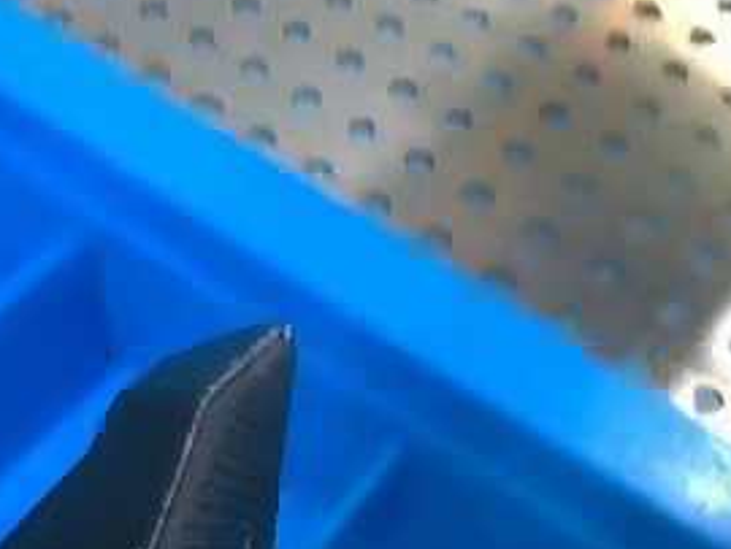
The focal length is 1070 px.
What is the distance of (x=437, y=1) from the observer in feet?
0.822

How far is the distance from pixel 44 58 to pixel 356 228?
2.08 inches

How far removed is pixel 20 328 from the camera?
15.1 centimetres

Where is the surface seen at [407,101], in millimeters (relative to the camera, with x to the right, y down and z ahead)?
(9, -37, 229)

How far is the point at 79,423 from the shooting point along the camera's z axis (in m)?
0.171

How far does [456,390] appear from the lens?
0.121 meters

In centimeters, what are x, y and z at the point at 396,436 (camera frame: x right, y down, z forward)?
(0.4, 2.0, 13.3)

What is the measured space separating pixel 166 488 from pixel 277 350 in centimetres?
2.9

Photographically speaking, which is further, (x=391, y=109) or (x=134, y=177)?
(x=391, y=109)

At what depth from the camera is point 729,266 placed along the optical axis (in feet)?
0.658

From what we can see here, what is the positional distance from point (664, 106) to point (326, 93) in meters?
0.074

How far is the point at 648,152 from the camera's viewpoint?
0.220m

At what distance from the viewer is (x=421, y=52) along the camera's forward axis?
0.785 feet

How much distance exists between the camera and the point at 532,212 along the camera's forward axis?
0.208 meters

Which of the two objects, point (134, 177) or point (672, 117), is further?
point (672, 117)

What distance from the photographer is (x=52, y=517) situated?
0.238 ft

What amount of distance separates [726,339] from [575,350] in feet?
0.269

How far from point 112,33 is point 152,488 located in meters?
0.186

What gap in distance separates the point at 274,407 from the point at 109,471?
0.025 meters

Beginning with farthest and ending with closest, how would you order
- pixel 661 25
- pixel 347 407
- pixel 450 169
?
pixel 661 25
pixel 450 169
pixel 347 407

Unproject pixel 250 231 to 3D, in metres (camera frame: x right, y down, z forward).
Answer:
(-0.014, -0.005, 0.132)

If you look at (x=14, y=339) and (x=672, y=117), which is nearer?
(x=14, y=339)

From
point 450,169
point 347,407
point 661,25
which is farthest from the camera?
point 661,25
